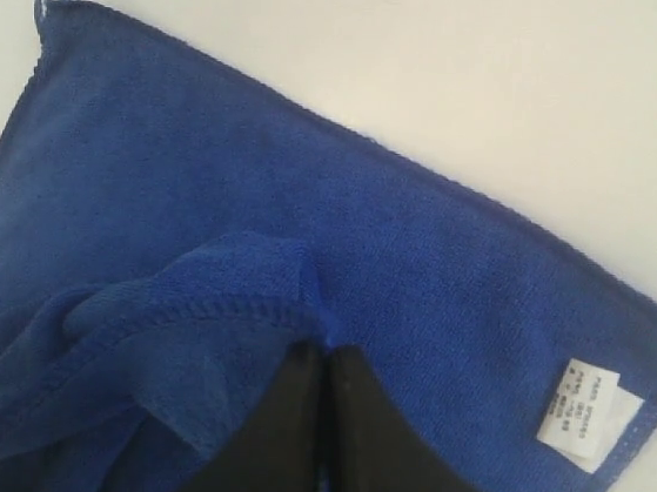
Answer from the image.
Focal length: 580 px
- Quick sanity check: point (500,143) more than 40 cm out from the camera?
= no
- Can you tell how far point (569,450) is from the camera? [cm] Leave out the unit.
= 16.6
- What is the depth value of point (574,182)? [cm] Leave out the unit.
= 17.2
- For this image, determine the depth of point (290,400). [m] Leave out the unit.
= 0.092
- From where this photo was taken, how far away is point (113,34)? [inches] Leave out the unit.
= 10.2
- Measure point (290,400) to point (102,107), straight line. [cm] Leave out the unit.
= 20.9
